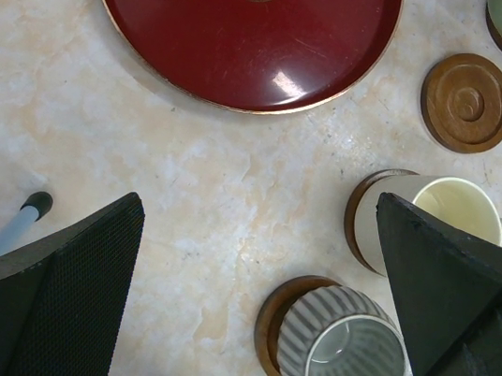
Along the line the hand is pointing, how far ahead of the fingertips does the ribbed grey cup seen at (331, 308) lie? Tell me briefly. Roughly 3.1 cm ahead of the tips.
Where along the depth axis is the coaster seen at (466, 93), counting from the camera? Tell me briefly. Estimated at 44.1 cm.
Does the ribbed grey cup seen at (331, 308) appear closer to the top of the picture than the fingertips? No.
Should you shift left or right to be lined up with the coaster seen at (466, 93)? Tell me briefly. right
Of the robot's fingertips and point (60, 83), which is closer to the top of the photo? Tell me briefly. Point (60, 83) is closer to the top edge than the robot's fingertips.
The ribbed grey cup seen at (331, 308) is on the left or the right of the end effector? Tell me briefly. Right, no doubt.
